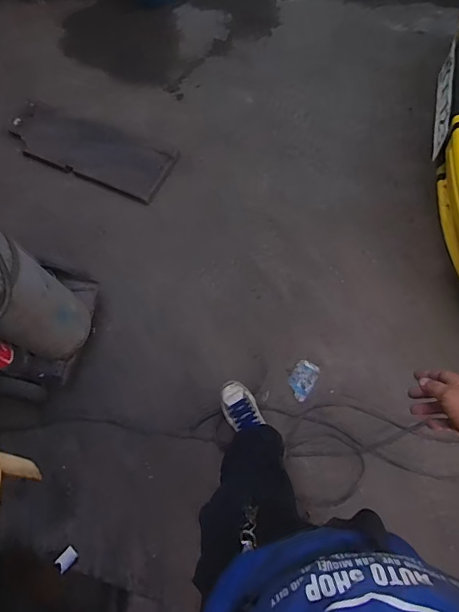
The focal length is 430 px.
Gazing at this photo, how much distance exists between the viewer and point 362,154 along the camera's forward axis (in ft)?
5.683

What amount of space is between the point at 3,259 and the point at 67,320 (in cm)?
35.0

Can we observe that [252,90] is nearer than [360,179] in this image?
No

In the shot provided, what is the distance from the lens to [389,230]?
157.4cm

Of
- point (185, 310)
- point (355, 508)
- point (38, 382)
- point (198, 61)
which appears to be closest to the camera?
point (355, 508)

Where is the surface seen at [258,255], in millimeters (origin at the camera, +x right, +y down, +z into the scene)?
(113, -197, 1684)

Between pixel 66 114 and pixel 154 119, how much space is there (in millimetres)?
431

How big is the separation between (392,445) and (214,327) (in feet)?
2.372

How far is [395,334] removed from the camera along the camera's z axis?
5.236ft

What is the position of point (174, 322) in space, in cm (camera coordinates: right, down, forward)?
(-21.0, 6.4, 164.3)

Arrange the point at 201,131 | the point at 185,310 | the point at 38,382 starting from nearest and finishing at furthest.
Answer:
the point at 38,382 → the point at 185,310 → the point at 201,131

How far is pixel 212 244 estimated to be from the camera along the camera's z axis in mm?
1694

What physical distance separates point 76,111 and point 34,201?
1.713 feet

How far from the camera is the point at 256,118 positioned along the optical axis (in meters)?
2.061

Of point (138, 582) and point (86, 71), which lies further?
point (86, 71)

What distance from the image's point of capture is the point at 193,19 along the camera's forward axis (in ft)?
7.262

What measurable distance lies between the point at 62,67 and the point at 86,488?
1994mm

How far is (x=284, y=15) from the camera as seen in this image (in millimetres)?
2101

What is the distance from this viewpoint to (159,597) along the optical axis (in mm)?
1283

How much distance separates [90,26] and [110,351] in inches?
71.21

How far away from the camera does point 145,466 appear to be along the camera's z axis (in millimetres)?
1443

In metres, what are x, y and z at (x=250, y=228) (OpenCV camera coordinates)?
(0.085, -0.308, 1.715)

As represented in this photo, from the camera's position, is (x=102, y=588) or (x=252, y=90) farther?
(x=252, y=90)
